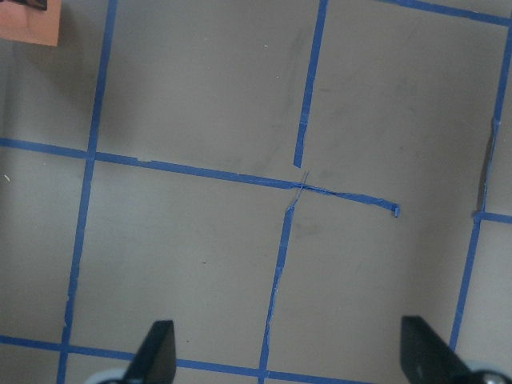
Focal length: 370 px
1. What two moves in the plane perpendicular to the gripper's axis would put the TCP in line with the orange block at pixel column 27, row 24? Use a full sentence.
To line the gripper up with the orange block at pixel column 27, row 24 in its own frame, it should move 24.4 cm left and 20.4 cm up.
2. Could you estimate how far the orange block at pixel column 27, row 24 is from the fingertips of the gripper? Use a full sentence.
The gap between the jaw tips and the orange block at pixel column 27, row 24 is about 39.1 cm.
